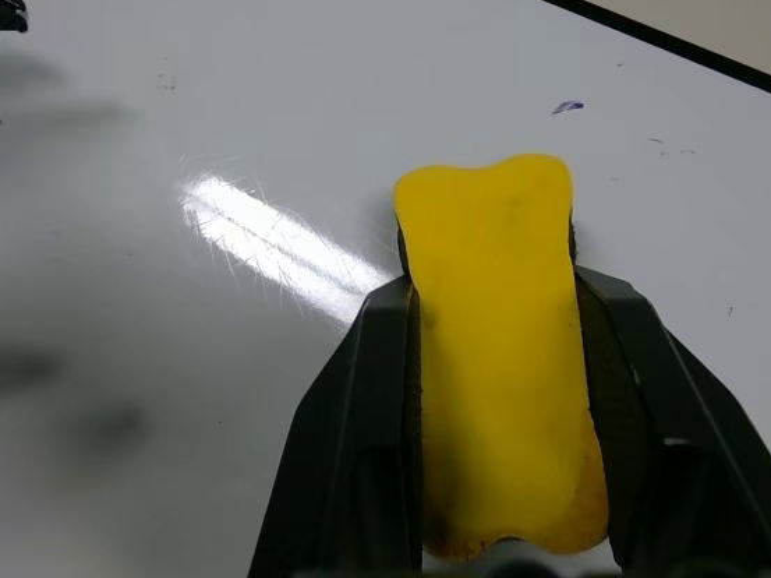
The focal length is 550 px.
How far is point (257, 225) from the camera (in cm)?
12.5
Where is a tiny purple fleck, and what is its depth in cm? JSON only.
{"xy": [566, 105], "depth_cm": 13.6}
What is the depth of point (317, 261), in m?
0.122
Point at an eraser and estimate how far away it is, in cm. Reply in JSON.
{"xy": [490, 327], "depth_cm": 9.0}
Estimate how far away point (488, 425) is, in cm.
8.4
